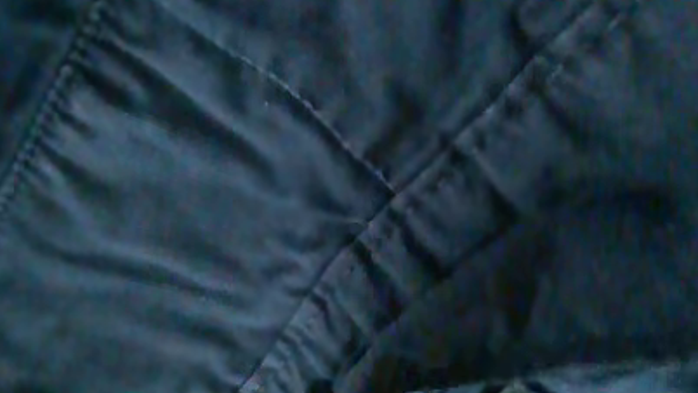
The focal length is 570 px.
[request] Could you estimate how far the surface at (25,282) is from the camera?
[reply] 6.6 in
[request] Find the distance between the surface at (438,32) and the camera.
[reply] 3.8 in
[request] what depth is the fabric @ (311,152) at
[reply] 4.4 in
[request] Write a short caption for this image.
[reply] Dark, creased fabric with stitched seams
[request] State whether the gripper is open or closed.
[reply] Can't tell; no gripper in view
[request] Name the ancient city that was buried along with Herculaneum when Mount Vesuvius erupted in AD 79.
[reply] The city was Pompeii.
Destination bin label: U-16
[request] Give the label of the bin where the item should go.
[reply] U-16
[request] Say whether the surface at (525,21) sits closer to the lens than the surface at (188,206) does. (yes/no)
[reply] yes
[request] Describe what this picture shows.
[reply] A blurry close-up of dark bluish fabric with stitched seams, puckers and creases fills the view, with a slightly lighter strip at the bottom right.
